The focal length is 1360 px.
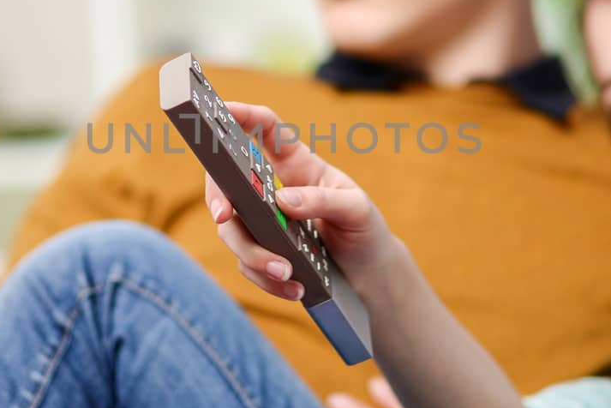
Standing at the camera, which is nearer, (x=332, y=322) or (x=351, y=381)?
(x=332, y=322)

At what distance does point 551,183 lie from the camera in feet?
4.11

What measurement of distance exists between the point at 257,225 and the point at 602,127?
0.72 meters

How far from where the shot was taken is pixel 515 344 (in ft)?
3.83

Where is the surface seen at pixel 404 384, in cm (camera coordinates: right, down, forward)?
(6, 12, 90)

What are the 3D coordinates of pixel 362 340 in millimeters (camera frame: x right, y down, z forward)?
(34, 81, 815)

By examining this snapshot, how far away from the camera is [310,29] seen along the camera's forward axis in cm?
268

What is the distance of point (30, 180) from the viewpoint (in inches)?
98.0

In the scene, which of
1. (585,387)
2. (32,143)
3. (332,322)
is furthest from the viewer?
(32,143)

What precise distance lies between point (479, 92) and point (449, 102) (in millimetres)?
37

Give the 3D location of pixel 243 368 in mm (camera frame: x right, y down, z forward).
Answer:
(-44, 117, 977)

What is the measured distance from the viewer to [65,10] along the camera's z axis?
2541 mm

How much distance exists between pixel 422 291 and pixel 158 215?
0.45m

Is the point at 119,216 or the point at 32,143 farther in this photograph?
the point at 32,143

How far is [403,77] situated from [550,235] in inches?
8.8

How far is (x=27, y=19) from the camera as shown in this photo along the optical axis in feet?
8.54

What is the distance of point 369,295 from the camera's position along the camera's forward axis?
842 millimetres

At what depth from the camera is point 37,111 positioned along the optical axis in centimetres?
262

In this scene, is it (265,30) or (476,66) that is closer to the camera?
(476,66)

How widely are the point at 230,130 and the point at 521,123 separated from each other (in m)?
0.67

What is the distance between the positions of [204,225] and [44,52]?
1453mm

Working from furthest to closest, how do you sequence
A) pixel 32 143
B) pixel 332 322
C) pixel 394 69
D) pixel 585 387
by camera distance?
pixel 32 143
pixel 394 69
pixel 585 387
pixel 332 322

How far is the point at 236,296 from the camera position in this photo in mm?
1191
